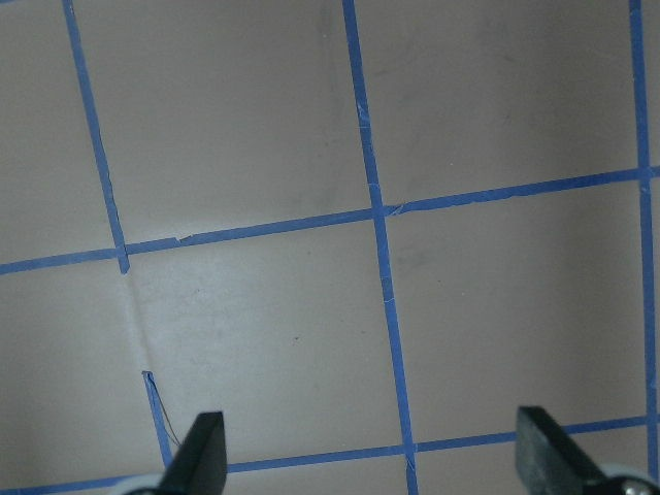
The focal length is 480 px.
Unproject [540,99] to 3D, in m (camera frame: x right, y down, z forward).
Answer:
(0.182, -0.129, 0.417)

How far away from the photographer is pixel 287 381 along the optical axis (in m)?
0.474

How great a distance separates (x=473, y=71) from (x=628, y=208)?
0.187 meters

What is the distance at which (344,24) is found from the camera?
0.413m

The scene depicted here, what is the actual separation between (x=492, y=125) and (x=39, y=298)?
45.8 centimetres

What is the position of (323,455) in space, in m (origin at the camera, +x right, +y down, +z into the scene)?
(-0.009, 0.211, 0.488)

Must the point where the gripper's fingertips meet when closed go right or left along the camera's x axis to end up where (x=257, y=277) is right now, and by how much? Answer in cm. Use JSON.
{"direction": "left", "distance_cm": 8.3}

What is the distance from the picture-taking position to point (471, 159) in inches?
16.88

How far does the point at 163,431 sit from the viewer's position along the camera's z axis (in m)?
0.488

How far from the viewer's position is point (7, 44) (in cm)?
42.6

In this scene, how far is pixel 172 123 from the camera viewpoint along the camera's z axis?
0.433m

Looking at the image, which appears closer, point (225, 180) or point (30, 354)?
point (225, 180)

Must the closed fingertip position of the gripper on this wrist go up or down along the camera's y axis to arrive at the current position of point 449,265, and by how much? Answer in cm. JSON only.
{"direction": "up", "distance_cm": 4.1}

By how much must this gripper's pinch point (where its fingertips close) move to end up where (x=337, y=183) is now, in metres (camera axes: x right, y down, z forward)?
(-0.007, -0.116, 0.277)

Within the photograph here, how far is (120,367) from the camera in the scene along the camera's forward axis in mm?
478

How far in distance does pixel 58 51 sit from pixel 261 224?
0.236 metres

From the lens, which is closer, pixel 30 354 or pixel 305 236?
pixel 305 236

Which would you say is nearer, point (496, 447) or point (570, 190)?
point (570, 190)

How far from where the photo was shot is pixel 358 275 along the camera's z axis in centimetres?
45.2

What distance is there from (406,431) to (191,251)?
0.276 m

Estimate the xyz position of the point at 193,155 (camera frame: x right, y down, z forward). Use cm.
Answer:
(-12.7, -8.4, 43.8)

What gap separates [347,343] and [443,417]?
0.401ft

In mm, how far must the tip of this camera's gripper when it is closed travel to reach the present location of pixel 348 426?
343

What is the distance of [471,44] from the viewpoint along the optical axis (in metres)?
0.411

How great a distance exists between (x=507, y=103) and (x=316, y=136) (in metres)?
0.170
